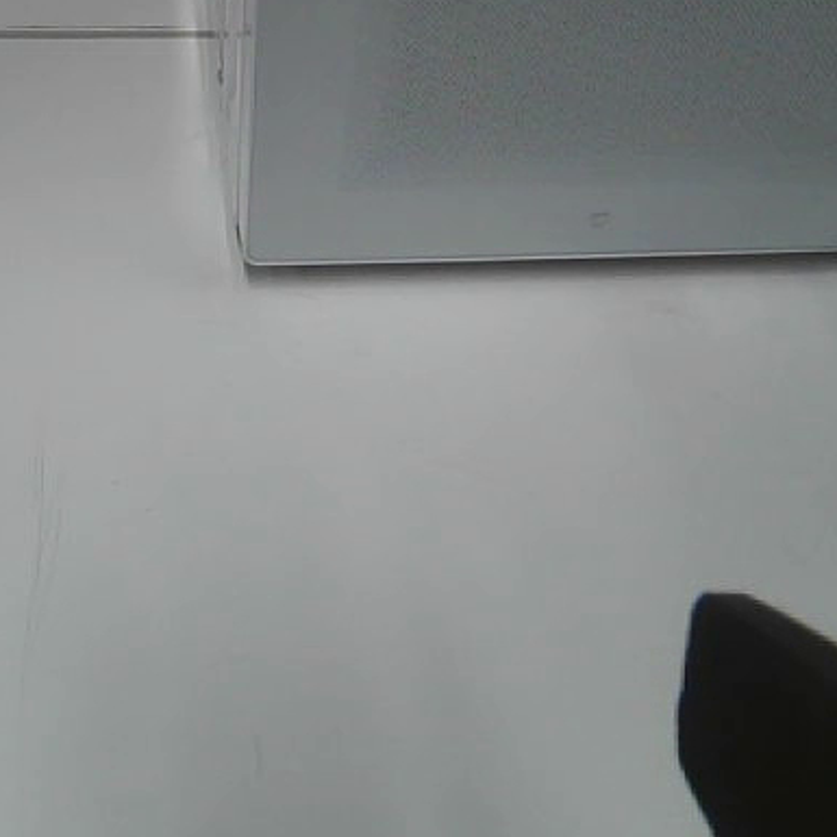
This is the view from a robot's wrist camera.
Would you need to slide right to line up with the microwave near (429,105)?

Yes

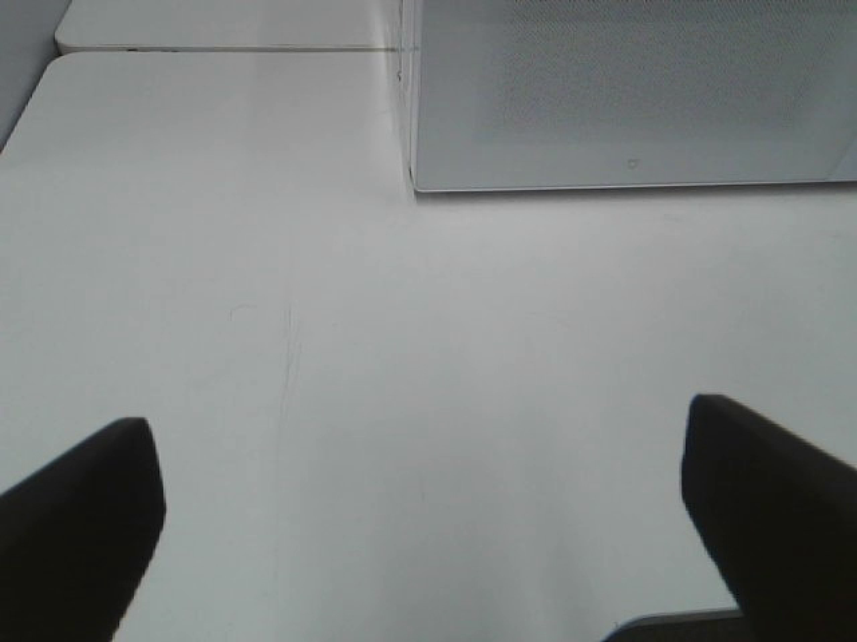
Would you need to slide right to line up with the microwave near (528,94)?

Yes

